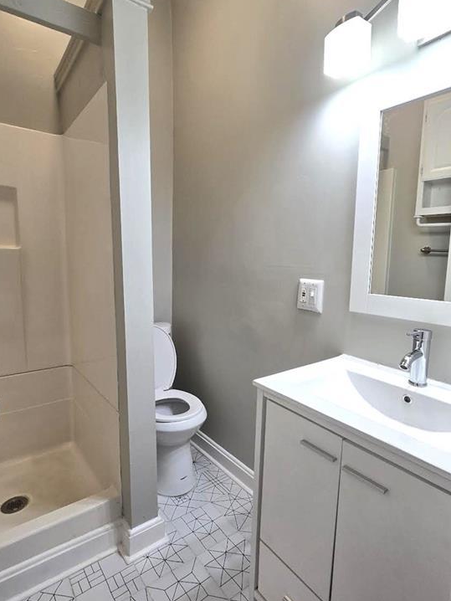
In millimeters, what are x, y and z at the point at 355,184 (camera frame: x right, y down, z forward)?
(463, -414, 1198)

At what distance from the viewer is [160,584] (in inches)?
49.4

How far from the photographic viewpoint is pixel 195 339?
2121 millimetres

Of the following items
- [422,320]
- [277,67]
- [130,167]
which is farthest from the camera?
[277,67]

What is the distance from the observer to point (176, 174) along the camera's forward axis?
2205 mm

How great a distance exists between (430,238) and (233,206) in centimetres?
98

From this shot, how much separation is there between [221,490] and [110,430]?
72 centimetres

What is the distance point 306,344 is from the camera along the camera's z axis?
1.41 m

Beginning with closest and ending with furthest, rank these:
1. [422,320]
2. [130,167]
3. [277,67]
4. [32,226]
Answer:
1. [422,320]
2. [130,167]
3. [277,67]
4. [32,226]

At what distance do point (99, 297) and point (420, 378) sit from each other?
1259mm

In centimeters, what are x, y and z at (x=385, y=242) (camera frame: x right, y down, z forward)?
(54, -20, 114)

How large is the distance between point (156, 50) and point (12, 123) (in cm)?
100

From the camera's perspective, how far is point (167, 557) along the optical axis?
138cm

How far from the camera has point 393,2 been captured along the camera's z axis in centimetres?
103

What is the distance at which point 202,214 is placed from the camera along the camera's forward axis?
6.51 ft

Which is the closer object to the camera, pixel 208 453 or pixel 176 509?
pixel 176 509

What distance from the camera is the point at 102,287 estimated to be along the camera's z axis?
4.73ft

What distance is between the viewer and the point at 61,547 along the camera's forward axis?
4.21 feet

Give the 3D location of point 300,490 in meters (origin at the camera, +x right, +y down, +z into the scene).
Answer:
(0.21, 0.52, 0.92)

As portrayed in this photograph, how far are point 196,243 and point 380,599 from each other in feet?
5.71

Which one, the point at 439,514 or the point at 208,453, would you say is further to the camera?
the point at 208,453

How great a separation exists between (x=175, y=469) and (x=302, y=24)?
82.8 inches

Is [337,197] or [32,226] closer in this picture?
[337,197]
